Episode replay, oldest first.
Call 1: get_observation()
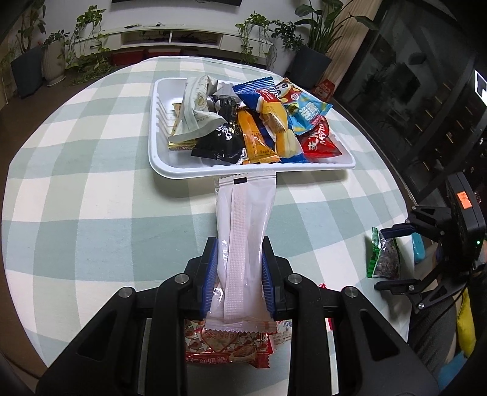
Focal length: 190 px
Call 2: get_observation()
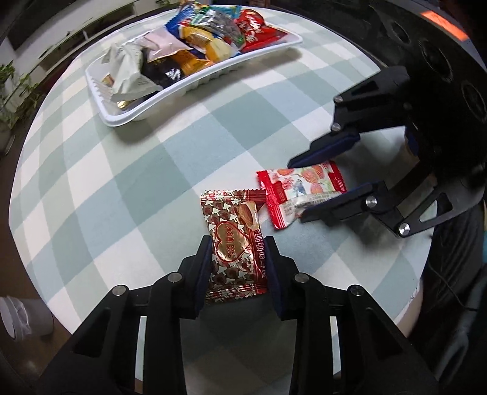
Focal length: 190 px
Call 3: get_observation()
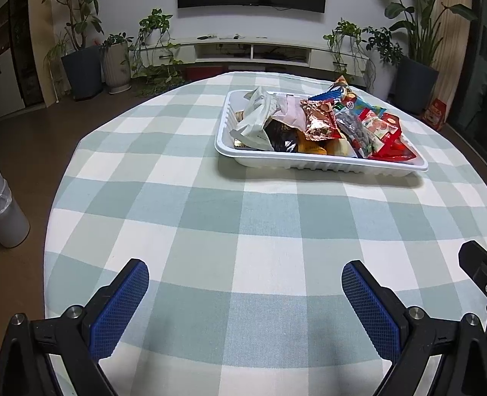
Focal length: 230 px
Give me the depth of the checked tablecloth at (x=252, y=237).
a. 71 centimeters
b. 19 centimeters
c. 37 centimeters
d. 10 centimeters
b.

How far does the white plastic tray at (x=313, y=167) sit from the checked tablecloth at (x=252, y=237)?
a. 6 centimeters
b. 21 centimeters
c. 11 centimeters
c.

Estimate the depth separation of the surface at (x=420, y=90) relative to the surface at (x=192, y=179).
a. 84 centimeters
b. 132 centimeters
b.

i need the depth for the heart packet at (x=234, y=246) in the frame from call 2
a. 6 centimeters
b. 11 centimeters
b.

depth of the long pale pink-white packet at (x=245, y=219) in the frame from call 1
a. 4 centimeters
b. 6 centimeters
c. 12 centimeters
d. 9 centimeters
c.

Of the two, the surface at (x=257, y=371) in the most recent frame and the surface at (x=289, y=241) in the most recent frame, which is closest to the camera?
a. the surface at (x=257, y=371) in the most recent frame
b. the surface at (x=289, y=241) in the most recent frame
a.

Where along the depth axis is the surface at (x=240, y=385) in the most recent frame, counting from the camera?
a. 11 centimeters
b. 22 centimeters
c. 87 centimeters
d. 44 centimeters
a.

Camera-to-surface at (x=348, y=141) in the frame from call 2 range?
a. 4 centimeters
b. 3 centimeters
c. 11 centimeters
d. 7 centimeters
c.

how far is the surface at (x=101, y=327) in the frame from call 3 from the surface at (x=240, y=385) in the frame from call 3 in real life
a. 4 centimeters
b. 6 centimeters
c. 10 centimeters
c.

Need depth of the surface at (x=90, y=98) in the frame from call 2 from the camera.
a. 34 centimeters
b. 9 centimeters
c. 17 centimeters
c.

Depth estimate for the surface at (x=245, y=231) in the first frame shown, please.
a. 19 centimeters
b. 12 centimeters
b.

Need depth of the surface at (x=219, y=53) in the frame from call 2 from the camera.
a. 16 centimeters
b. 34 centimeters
a.

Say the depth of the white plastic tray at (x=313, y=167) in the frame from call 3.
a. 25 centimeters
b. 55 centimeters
a.

